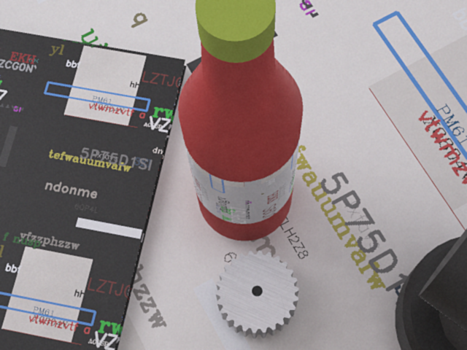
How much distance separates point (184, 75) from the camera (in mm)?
548

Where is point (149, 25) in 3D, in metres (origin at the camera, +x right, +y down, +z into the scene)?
(-0.058, -0.104, 0.561)

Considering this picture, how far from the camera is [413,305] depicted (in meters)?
0.457

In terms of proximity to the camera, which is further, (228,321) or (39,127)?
(39,127)

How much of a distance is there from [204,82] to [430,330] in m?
0.205

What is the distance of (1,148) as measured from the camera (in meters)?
0.523

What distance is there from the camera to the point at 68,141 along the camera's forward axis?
0.523 metres

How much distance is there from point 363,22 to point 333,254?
0.165m

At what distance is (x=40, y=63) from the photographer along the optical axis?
54.3cm

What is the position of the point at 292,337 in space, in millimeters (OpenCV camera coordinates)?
(35, 98, 488)

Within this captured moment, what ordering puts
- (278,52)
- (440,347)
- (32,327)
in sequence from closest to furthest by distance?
(440,347), (32,327), (278,52)

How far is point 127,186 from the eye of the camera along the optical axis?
1.680 feet

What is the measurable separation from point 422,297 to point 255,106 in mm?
123

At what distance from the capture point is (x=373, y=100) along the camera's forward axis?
21.17 inches

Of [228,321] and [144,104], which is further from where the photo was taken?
[144,104]

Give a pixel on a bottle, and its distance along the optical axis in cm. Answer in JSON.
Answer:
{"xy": [241, 120], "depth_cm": 35.4}

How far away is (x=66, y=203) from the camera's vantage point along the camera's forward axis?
509 mm

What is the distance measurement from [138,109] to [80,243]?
0.312ft
